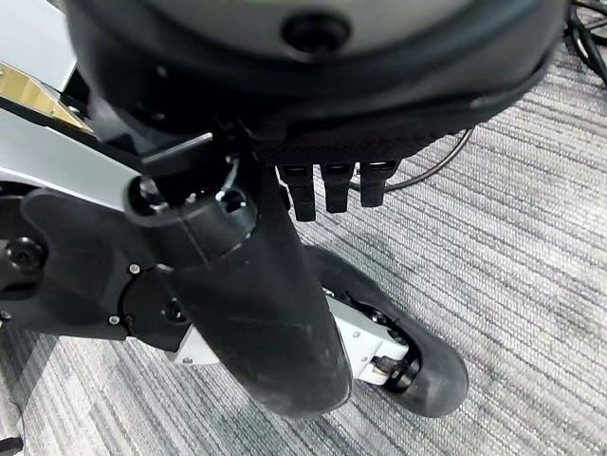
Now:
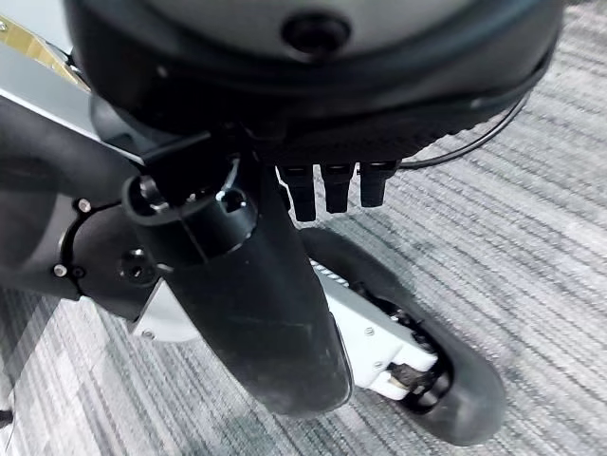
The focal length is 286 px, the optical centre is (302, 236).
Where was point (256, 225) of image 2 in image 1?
on the gripper
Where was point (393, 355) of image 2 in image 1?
[375, 350]
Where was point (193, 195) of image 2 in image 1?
on the gripper
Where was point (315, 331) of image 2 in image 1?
on the gripper
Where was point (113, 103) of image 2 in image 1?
on the gripper
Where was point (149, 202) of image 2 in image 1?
on the gripper
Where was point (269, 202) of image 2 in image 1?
on the gripper
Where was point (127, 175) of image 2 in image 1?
hidden
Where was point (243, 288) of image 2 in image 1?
on the gripper
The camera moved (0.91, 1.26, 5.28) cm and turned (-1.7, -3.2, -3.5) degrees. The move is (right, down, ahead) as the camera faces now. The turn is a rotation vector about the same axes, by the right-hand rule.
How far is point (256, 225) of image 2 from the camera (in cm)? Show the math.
In image 1: it moves with the camera, so can't triangulate
Estimated depth ≈ 6.4 cm
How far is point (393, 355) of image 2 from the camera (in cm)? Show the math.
In image 1: (375, 350)
Lens distortion: small
With the camera's turn undone = (375, 350) rotated by (1.7, 3.2, 3.5) degrees = (384, 347)
Shift in x = 384 - 393 = -9 px, too small to triangulate
Estimated depth ≈ 17.2 cm
